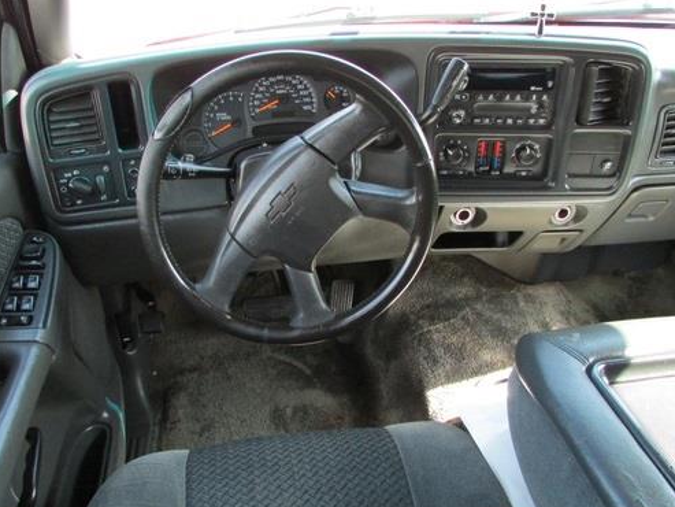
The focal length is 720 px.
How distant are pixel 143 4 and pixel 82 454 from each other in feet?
3.49

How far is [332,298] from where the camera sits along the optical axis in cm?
217

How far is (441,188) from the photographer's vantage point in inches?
71.5

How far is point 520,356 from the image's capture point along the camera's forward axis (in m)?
1.25

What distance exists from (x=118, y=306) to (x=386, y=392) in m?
0.83

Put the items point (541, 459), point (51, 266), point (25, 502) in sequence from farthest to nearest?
point (51, 266) > point (25, 502) > point (541, 459)

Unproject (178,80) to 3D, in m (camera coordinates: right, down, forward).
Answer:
(-0.36, -0.39, 1.64)

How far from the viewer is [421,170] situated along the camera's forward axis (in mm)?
1260

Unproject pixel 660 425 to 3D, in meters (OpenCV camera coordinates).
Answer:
(0.49, 0.26, 1.09)

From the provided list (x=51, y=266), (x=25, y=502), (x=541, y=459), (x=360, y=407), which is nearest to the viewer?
(x=541, y=459)

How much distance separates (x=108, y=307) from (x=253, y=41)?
862 mm

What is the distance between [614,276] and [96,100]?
1807 mm

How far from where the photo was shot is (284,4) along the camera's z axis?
5.59 ft

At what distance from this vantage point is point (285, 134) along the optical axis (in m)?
1.61

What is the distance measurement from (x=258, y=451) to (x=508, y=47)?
1.05 metres

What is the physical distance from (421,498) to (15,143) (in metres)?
1.19

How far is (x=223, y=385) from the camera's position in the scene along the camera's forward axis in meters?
2.23

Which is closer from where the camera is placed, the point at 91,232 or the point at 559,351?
the point at 559,351

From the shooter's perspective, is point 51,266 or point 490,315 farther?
point 490,315

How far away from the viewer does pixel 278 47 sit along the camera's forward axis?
63.4 inches

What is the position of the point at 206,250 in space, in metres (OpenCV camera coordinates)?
(-0.33, -0.01, 1.80)

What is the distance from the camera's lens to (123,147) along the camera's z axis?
164 centimetres
